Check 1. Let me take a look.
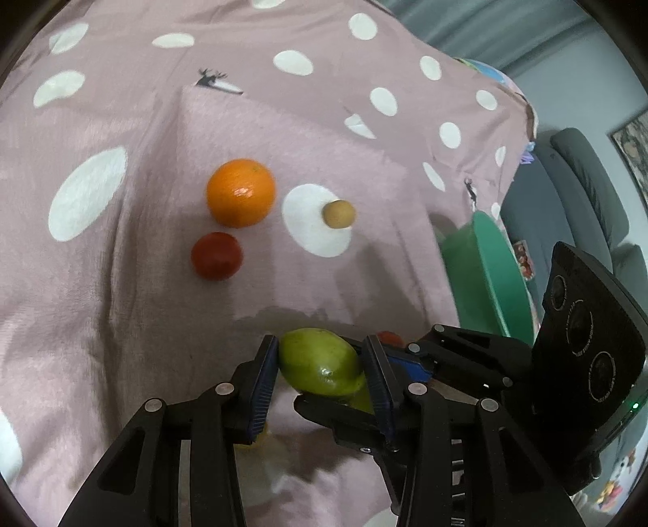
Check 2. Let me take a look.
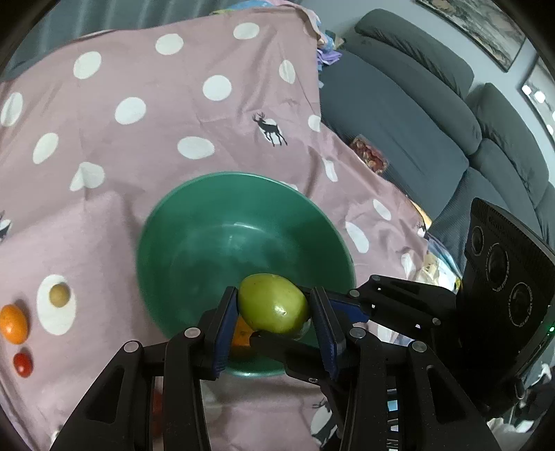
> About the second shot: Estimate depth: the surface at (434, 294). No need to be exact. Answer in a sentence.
The depth is 12 centimeters.
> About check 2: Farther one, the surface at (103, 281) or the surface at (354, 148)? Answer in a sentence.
The surface at (354, 148) is the more distant one.
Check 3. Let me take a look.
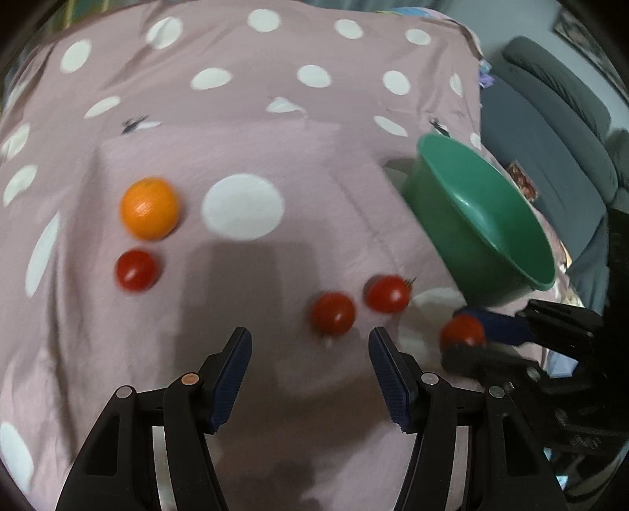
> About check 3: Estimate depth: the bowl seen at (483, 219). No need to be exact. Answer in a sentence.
I'd estimate 28 centimeters.
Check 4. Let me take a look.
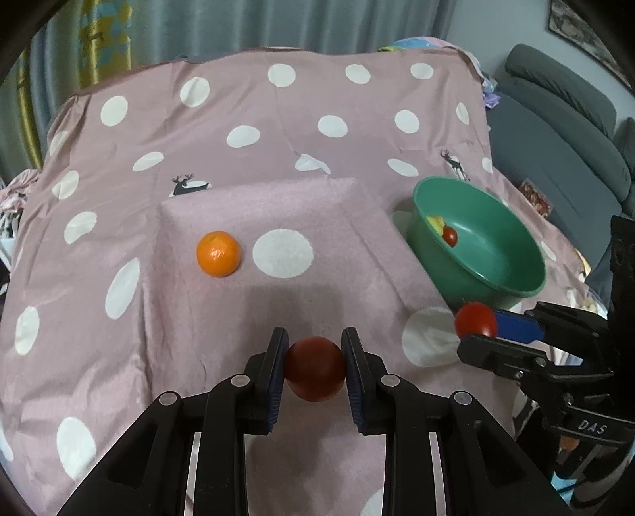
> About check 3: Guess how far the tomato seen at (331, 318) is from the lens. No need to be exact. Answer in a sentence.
Its depth is about 14 centimeters.
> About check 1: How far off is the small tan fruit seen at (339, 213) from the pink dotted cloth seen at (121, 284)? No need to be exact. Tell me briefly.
Roughly 17 centimeters in a straight line.
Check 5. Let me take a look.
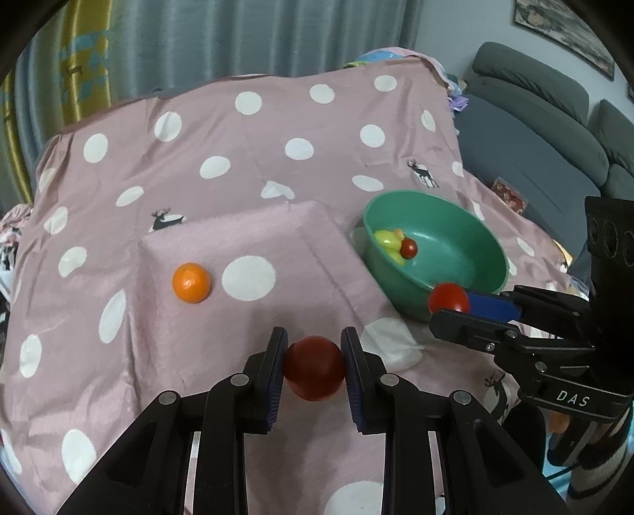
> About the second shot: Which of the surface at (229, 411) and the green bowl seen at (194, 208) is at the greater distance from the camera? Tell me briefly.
the green bowl seen at (194, 208)
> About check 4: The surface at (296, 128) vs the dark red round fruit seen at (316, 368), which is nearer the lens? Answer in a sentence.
That's the dark red round fruit seen at (316, 368).
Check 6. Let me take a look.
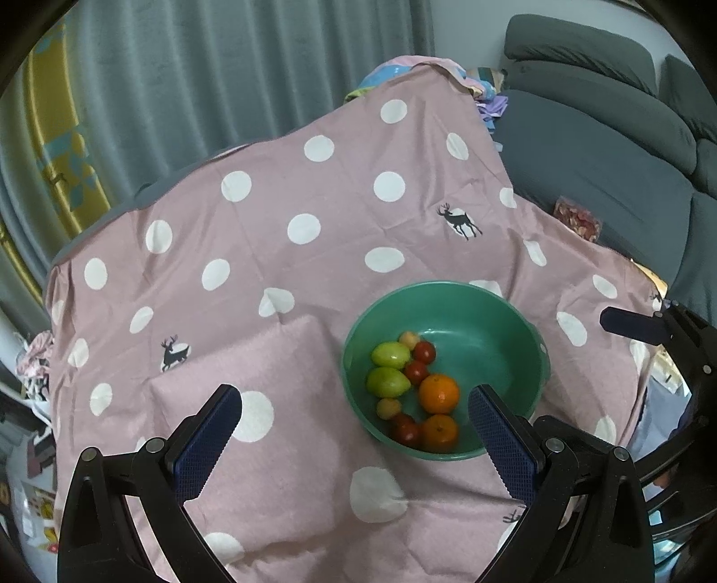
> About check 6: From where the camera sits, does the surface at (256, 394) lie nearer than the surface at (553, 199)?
yes
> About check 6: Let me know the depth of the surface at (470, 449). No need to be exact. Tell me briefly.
23 centimeters.
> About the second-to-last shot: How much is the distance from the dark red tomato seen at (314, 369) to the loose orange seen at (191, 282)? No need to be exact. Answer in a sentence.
They're about 20 centimeters apart.
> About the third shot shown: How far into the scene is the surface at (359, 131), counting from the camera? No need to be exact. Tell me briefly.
Estimated at 32 centimeters.
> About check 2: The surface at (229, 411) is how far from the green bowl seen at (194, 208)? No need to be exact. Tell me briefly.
Roughly 21 centimeters in a straight line.
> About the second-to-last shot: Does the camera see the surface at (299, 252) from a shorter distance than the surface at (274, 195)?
yes
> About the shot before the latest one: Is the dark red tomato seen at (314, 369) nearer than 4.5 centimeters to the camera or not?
no
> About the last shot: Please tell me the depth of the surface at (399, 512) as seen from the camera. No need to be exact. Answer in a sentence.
The camera is 20 centimeters from the surface at (399, 512).
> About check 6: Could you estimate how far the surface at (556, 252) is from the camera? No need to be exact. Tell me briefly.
Maybe 48 centimeters.
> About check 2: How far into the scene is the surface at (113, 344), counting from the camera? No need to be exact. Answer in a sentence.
I'd estimate 15 centimeters.
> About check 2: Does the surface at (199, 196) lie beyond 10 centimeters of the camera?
yes
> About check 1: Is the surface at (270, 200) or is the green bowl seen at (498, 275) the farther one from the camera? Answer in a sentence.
I think the green bowl seen at (498, 275).
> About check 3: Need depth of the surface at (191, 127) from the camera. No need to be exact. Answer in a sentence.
It's about 19 centimeters away.
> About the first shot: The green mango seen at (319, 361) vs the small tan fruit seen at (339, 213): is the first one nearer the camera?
yes
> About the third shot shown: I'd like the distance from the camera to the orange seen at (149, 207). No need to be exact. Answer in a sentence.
It's about 13 centimeters away.
